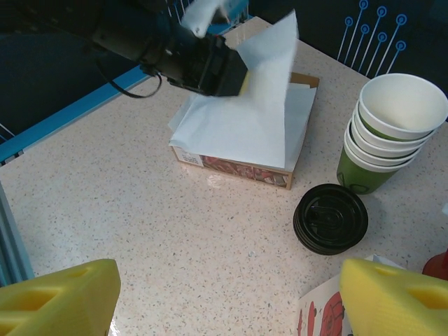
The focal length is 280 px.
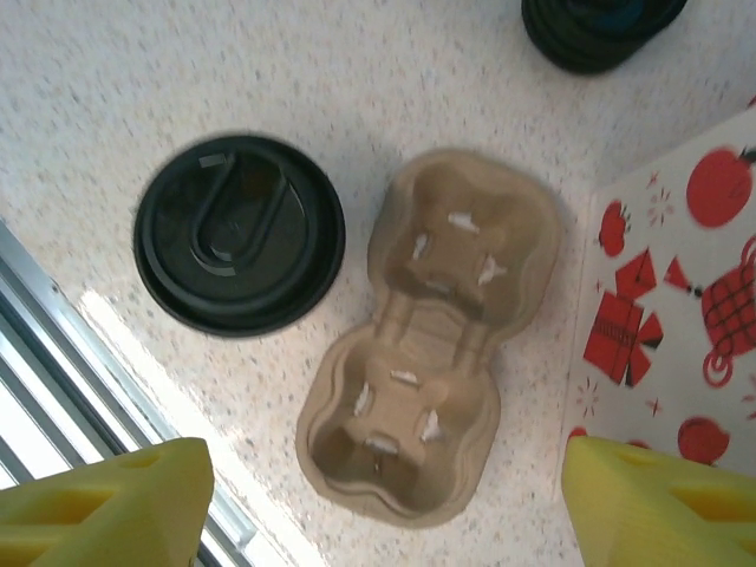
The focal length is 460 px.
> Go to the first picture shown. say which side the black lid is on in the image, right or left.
Right
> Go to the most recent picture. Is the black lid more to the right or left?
Left
